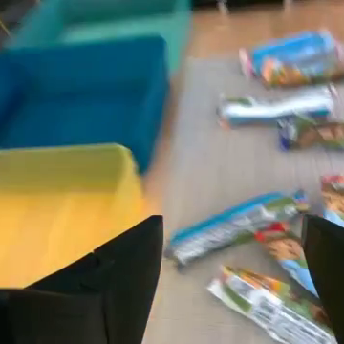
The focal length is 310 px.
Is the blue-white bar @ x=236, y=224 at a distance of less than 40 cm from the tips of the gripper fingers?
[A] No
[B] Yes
[B] Yes
